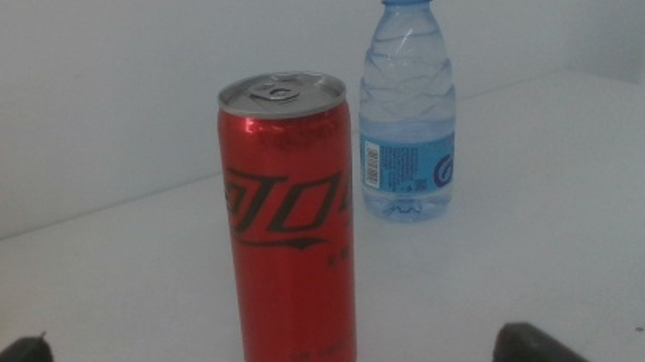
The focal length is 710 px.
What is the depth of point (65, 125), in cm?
53.5
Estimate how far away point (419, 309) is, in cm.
41.3
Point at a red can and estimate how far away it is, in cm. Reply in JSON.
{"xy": [285, 112], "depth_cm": 27.4}
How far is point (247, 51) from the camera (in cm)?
58.9
